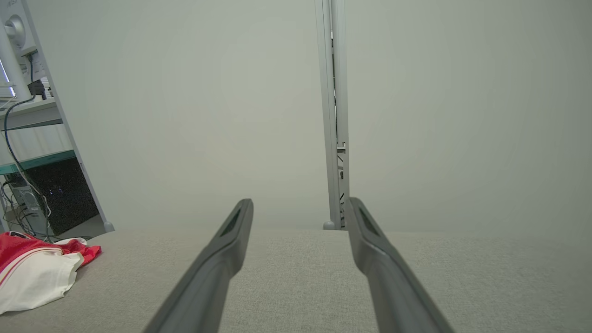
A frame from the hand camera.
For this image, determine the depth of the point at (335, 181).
717 mm.
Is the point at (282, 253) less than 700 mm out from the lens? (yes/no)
Yes.
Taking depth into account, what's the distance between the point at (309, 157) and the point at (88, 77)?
805 mm.
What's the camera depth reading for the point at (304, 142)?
701 mm.
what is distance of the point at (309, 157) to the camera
709 mm.
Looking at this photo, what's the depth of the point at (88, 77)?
784 mm.
